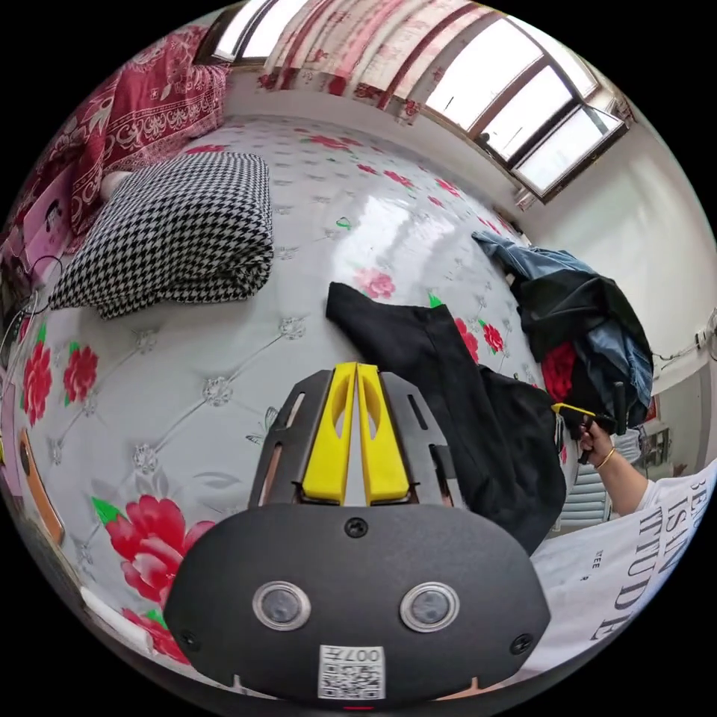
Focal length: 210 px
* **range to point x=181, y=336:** 20.0 cm
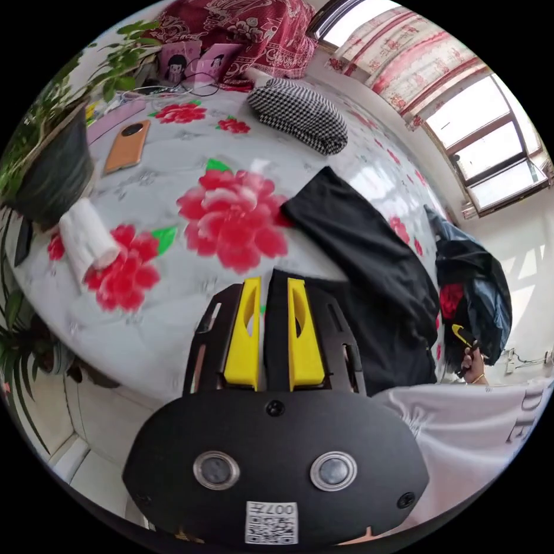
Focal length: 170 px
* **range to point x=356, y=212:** 38.9 cm
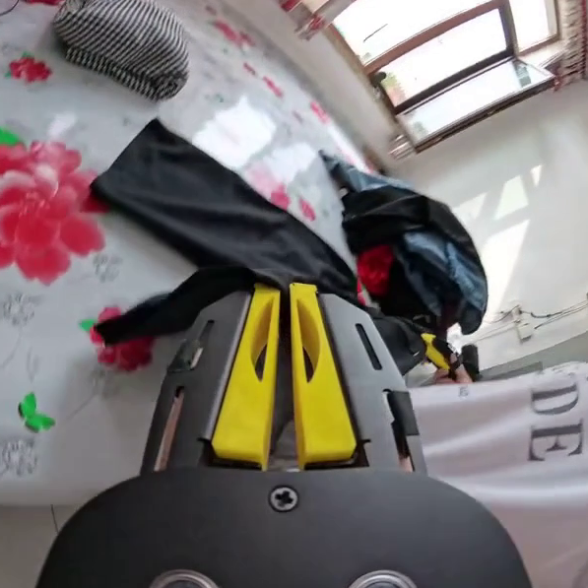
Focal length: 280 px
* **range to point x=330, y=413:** 7.1 cm
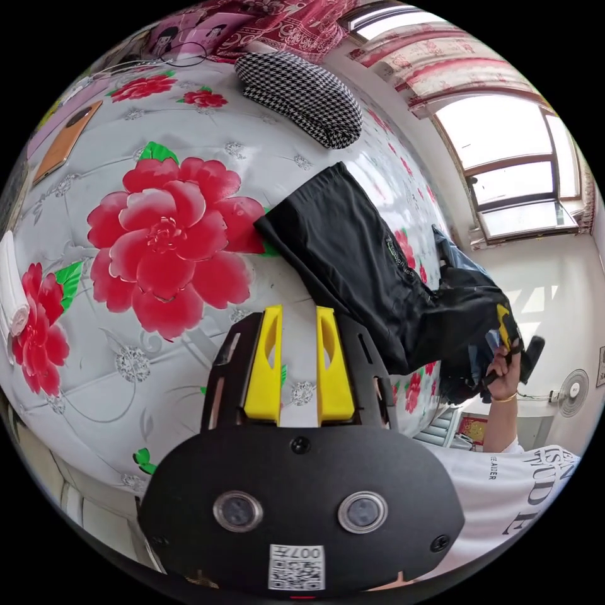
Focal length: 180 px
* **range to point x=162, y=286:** 13.4 cm
